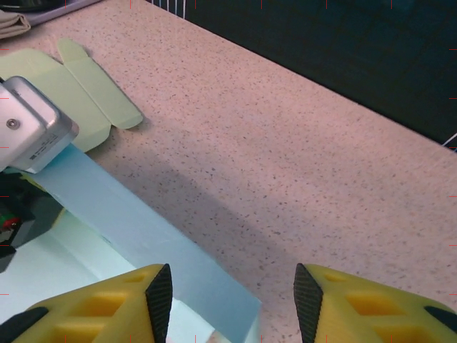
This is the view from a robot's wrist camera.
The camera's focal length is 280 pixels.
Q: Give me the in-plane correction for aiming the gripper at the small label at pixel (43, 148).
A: left 11.1 centimetres, up 1.4 centimetres
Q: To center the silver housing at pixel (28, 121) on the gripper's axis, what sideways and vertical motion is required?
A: left 10.9 centimetres, up 3.2 centimetres
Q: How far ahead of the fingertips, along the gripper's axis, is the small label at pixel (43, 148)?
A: 8.3 centimetres
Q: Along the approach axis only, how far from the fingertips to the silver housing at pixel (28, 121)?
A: 7.7 centimetres
